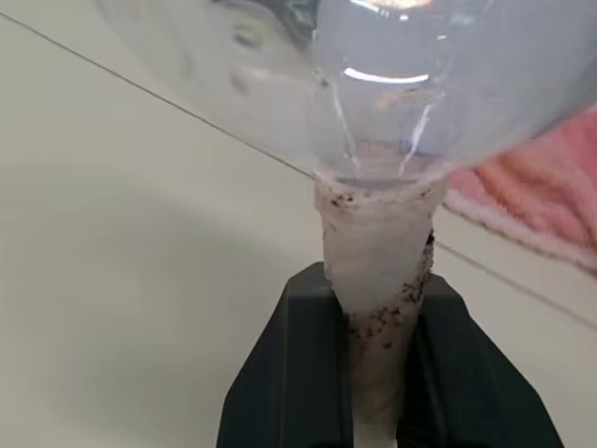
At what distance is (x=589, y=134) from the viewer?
320 millimetres

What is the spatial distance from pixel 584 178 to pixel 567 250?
47mm

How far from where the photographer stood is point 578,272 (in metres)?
0.261

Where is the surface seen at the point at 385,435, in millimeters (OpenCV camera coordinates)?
(13, 31, 78)

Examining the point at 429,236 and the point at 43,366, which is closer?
the point at 429,236

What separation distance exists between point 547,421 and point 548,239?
0.220m

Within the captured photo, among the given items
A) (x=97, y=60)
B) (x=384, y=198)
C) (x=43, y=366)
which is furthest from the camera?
(x=97, y=60)

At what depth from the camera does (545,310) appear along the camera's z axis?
222 millimetres

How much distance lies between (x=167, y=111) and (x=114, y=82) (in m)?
0.025

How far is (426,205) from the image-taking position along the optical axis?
0.063m

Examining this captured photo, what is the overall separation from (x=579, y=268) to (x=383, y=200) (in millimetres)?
245

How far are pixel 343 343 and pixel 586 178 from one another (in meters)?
0.266

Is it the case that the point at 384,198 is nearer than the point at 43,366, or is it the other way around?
the point at 384,198

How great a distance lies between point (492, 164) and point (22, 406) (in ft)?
0.812

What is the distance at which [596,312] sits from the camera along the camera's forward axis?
239 millimetres

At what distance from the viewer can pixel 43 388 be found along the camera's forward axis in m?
0.114

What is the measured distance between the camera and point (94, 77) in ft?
0.683

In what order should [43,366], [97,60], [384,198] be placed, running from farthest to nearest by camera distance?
[97,60] > [43,366] > [384,198]

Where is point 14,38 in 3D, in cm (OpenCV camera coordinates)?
(-11.0, -7.2, 20.7)

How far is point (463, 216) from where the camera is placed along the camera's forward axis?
0.255 metres

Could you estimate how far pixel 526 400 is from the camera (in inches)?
2.51

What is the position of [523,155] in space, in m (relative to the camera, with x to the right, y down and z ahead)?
(0.122, -0.037, 0.289)
